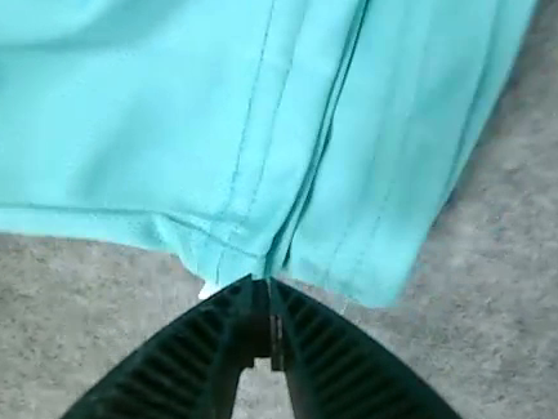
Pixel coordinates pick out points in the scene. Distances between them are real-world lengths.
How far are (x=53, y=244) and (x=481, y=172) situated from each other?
0.133 m

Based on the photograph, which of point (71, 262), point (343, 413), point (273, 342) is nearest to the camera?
point (343, 413)

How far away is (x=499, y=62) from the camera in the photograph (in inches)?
5.32

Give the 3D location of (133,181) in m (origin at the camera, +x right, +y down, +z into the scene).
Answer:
(-0.039, -0.008, 0.158)

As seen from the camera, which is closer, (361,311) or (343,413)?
(343,413)

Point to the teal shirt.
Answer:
[160, 67]

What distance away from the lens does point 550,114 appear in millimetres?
153

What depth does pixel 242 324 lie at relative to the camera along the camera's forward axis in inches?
4.65

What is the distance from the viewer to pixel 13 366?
0.220 meters

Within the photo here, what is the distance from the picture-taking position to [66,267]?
0.194m

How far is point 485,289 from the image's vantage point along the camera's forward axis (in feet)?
0.605

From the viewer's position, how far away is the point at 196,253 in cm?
16.4

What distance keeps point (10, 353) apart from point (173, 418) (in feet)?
0.495

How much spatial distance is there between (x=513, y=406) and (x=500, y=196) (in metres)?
0.092

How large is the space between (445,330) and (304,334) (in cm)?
9.9

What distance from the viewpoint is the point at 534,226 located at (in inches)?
6.74

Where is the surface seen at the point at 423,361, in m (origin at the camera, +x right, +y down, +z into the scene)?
(0.051, 0.054, 0.204)

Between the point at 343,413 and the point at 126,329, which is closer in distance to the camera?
the point at 343,413
